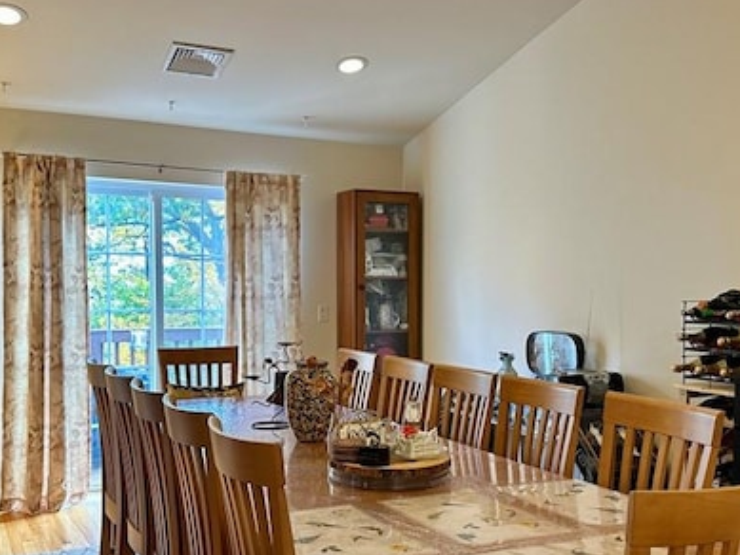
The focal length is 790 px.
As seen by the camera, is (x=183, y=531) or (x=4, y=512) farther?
(x=4, y=512)

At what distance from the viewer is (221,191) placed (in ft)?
17.2

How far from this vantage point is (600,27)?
4024mm

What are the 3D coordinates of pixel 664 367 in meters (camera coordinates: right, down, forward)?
(1.36, 0.42, 3.63)

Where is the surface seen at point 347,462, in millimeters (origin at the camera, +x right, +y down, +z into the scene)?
(-63, 516, 2175)

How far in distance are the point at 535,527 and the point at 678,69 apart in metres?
2.57

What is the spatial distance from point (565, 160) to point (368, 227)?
5.20 ft

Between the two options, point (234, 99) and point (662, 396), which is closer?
point (662, 396)

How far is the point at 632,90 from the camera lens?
3840mm

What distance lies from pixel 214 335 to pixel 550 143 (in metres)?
2.44

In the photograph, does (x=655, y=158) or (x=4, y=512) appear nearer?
(x=655, y=158)

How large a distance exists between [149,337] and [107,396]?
209 cm

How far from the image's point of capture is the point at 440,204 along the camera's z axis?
5.44 metres

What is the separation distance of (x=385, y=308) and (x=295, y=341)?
0.67m

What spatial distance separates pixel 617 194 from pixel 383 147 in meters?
2.29

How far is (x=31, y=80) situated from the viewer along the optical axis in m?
4.29

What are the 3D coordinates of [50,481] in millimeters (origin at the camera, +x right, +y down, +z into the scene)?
(-1874, 1202, 4598)

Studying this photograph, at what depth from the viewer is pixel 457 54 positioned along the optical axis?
14.8ft

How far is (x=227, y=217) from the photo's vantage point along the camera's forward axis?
5144mm

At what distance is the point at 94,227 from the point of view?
4942 mm

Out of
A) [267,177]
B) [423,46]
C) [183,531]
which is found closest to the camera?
[183,531]

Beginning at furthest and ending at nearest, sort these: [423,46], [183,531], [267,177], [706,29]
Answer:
1. [267,177]
2. [423,46]
3. [706,29]
4. [183,531]

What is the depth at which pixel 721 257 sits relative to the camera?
3.37m
